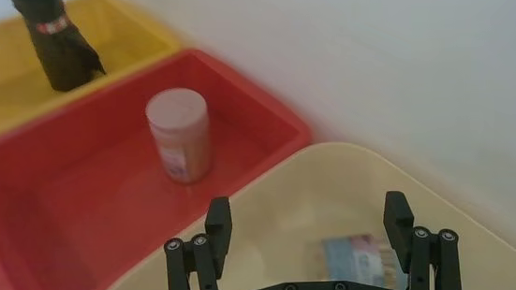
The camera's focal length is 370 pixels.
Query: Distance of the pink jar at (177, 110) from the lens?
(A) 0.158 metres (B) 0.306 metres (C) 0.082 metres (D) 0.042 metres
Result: (B) 0.306 metres
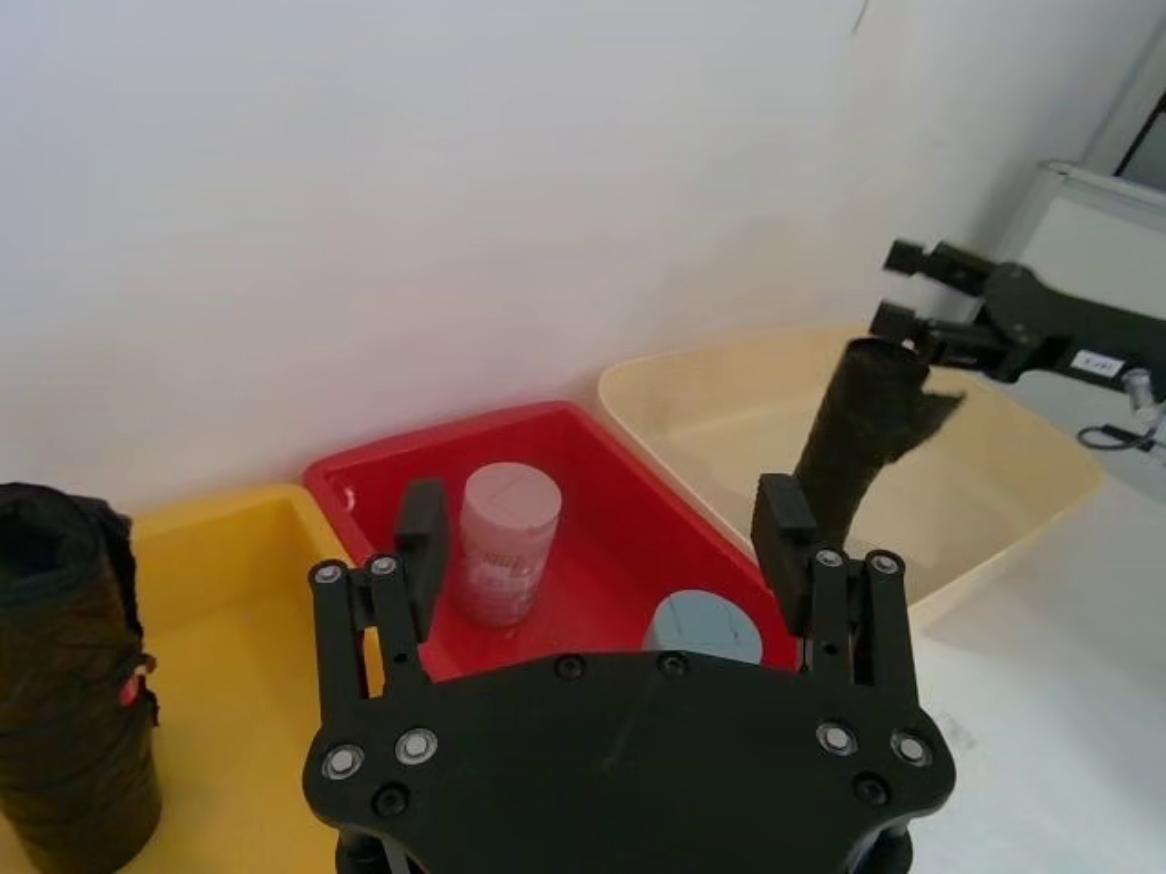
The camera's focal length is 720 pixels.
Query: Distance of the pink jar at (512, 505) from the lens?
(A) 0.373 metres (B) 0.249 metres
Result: (A) 0.373 metres
